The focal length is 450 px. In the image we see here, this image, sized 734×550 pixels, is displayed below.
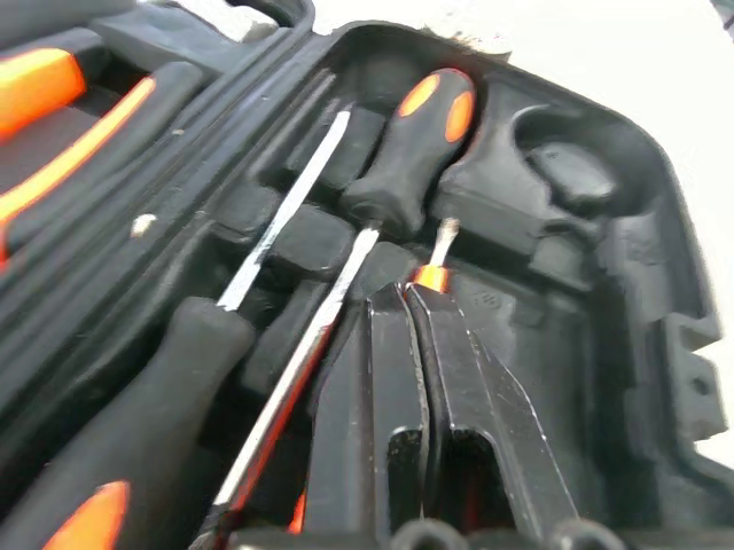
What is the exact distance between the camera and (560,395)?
4.87 inches

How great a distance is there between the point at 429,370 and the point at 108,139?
0.337 feet

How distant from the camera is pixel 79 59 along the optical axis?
139 mm

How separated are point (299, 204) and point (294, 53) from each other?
0.068 m

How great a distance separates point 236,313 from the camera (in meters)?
0.106

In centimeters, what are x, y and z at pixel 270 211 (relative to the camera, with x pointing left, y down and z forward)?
(2.6, -1.8, 12.2)

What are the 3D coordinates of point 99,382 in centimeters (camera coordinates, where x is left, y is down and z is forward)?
(5.3, 2.1, 8.9)

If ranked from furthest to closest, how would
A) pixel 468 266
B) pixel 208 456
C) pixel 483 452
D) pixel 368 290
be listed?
pixel 468 266, pixel 368 290, pixel 208 456, pixel 483 452

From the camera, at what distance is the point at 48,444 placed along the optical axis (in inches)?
3.19

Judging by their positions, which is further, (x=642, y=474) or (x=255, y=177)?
(x=255, y=177)

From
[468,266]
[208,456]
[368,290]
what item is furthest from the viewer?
[468,266]

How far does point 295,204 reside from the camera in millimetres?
128

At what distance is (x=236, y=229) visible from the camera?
0.381 ft

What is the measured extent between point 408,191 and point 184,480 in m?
0.093

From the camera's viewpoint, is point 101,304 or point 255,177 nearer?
point 101,304

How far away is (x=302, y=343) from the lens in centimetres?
10.4

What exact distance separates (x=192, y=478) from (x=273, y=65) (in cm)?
12.9

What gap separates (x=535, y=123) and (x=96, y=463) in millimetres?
179

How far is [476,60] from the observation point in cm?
18.5

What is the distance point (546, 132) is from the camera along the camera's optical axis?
0.594 ft

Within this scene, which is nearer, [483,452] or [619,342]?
[483,452]

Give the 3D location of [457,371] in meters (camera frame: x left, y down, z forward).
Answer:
(-0.013, 0.014, 0.064)

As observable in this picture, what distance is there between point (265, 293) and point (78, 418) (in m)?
0.049
